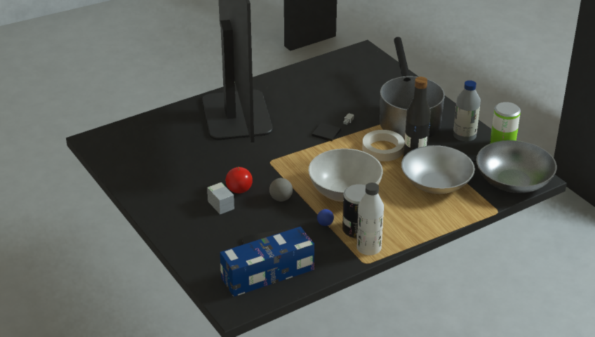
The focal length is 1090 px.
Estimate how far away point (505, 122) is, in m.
2.75
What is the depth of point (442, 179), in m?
2.71
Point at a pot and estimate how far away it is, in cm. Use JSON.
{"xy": [403, 96], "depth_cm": 297.0}
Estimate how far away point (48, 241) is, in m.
3.91
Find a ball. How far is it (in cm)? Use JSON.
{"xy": [325, 217], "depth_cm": 254.6}
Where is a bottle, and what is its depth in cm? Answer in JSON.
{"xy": [370, 221], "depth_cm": 242.8}
